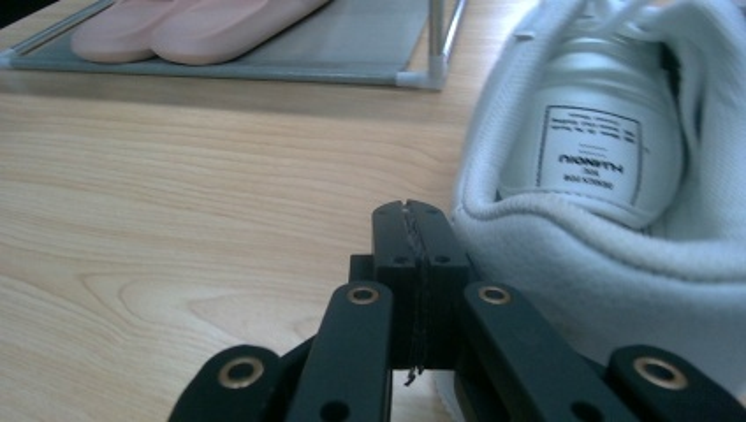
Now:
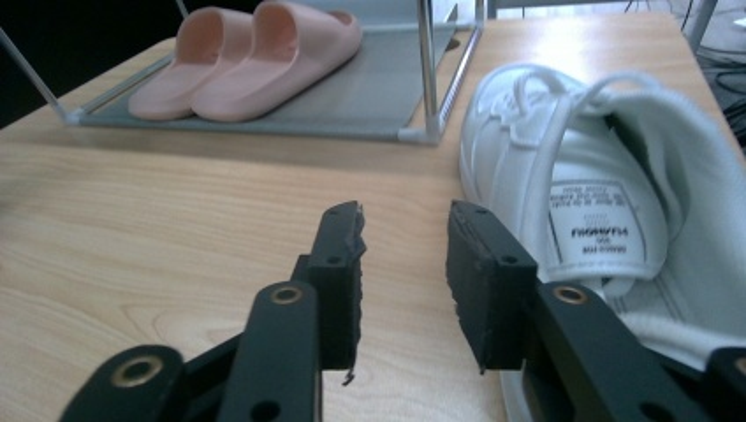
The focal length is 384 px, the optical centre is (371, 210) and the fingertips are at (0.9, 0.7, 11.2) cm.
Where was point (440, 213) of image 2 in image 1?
[450, 164]
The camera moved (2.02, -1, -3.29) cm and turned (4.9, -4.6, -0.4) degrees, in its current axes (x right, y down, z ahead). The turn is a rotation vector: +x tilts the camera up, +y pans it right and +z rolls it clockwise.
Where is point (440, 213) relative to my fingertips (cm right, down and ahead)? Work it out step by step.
Match in image 1: (450, 164)
Lens distortion: small
With the camera's turn undone = (450, 164) rotated by (-4.9, 4.6, 0.4) degrees = (482, 197)
Disparity in x = 482 - 440 = 42 px
Pixels from centre = 482 - 371 = 111 px
Depth = (focal length * move right - pixels from centre * move ahead) / disparity = (384 * 2.02 - 111 * (-3.29)) / 42 = (775.68 - (-365.19)) / 42 = 1140.87 / 42 = 27.2 cm
Right of the camera = (x - centre x) * depth / focal length = (440 - 371) * 27.2 / 384 = 4.9 cm
Down from the camera = (y - centre y) * depth / focal length = (213 - 210) * 27.2 / 384 = 0.2 cm
From the fingertips = (right, down, depth) - fingertips = (4.9, 0.2, 27.2) - (0.9, 0.7, 11.2) = (4.0, -0.5, 16.0) cm
Between the fingers? no
